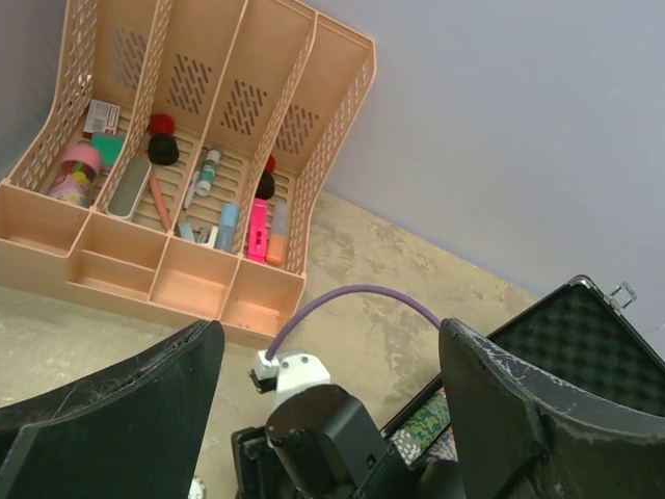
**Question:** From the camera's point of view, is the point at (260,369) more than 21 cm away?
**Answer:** yes

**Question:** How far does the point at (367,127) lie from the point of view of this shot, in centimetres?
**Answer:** ~68.0 cm

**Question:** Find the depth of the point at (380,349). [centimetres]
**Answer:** ~64.4 cm

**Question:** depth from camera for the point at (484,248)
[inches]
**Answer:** ~32.7 in

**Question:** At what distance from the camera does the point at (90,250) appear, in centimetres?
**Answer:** ~50.6 cm

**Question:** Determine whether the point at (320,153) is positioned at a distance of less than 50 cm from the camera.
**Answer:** no

